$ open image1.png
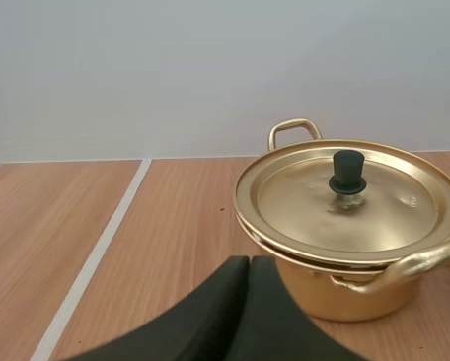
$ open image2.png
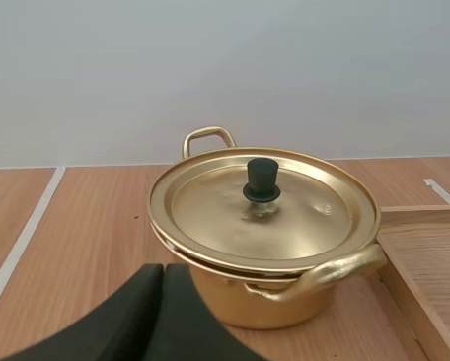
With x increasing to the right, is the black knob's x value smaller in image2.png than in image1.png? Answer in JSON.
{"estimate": "yes"}
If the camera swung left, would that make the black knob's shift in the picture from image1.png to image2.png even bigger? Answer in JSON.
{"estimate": "no"}
